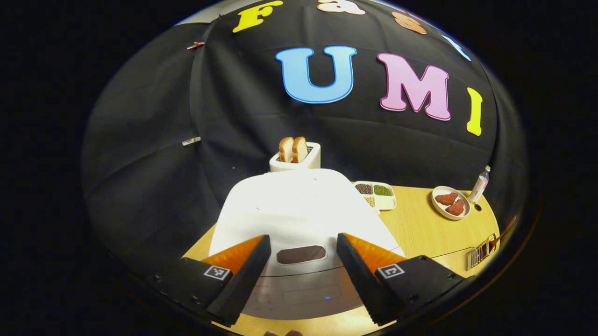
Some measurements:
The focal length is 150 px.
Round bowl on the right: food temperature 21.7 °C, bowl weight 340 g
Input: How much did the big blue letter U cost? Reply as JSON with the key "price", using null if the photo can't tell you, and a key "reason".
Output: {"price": null, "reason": "The photo doesn't show what the letter cost."}
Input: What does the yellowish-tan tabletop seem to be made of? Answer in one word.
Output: Wood
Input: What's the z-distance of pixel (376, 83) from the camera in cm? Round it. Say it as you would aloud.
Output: Forty-one centimetres
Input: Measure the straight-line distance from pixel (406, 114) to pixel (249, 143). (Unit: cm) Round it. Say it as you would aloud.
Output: Seventy centimetres
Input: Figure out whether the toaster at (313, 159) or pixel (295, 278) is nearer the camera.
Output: Pixel (295, 278)
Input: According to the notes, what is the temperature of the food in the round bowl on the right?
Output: The food in the round bowl is at 21.7 °C.
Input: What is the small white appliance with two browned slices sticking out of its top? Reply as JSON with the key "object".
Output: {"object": "toaster"}
